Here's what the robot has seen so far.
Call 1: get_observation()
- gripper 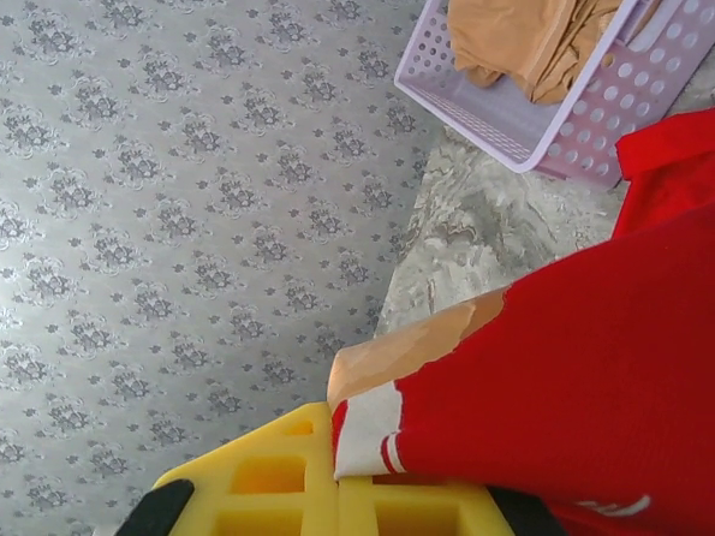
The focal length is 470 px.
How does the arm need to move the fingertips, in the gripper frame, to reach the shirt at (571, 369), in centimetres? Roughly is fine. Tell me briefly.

Estimate: 3 centimeters to the right, 3 centimeters up and 2 centimeters back.

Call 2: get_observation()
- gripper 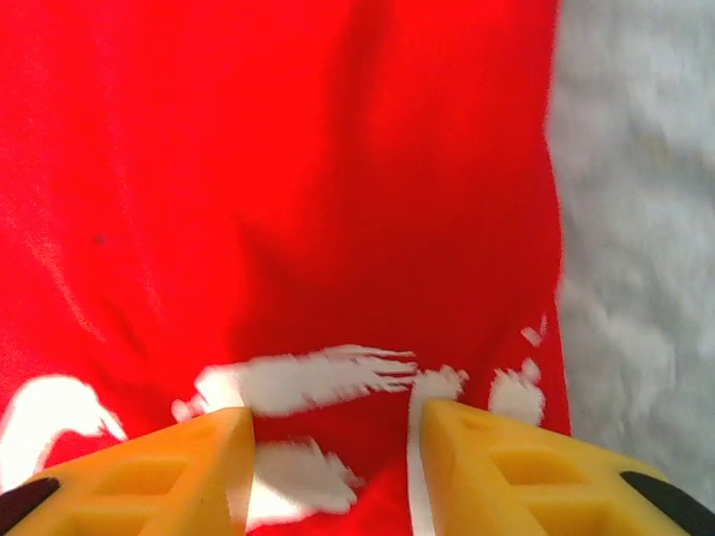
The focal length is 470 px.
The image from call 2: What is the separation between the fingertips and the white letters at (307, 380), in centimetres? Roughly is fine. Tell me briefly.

It's 1 centimeter.

